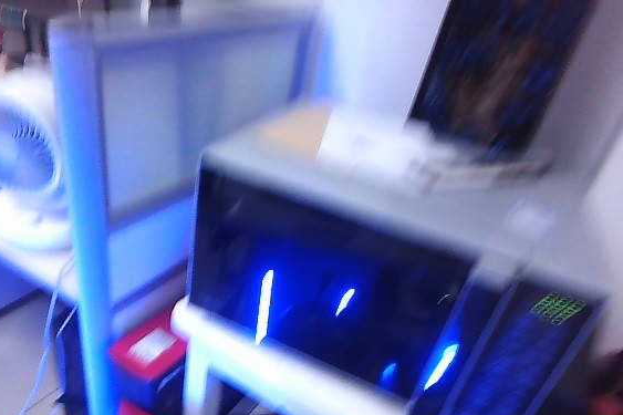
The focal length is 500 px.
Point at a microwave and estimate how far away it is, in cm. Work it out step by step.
Pixel: (429, 296)
Edge pixels: (195, 221), (593, 330)
Size in the image = √((593 - 195)² + (330 - 221)²) = 413 px
Actual size ≈ 45.3 cm
Depth = focal length × actual size / size in the image = 500 × 45.3 / 413 = 54.8 cm
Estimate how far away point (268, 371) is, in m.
0.696
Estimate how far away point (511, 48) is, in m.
0.834
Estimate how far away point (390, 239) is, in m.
0.548
